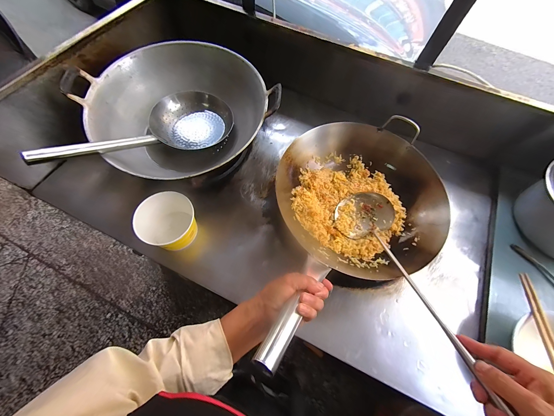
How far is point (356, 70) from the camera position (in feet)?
2.07

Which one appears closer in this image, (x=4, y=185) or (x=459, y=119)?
(x=459, y=119)

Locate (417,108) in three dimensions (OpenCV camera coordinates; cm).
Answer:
(36.2, -25.7, 59.9)

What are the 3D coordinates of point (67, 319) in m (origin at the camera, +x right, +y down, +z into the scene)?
(-0.917, 0.487, 1.019)

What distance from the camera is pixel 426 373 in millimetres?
448

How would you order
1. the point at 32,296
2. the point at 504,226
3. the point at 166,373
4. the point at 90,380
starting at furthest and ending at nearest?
1. the point at 32,296
2. the point at 504,226
3. the point at 166,373
4. the point at 90,380

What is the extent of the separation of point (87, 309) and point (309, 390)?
105.3 cm

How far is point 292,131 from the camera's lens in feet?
2.17

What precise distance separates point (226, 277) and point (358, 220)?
1.083 feet

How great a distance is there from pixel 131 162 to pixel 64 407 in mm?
452

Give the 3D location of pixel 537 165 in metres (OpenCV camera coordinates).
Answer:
(0.589, -0.096, 0.526)

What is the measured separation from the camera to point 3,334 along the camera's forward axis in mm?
943

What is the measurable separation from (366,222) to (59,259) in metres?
1.41

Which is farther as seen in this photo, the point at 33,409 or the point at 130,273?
the point at 130,273

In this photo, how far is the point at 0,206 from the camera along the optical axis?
1166 mm

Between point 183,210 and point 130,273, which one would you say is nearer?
point 183,210

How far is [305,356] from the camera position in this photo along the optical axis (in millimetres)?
1113

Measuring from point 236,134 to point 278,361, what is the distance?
1.681 ft

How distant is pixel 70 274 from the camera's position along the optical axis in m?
1.11

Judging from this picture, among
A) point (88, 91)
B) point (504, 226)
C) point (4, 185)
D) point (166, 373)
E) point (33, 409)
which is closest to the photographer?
point (33, 409)

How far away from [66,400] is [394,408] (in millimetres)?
1054

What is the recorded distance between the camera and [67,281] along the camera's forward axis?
1087 millimetres

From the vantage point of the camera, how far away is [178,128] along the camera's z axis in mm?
614
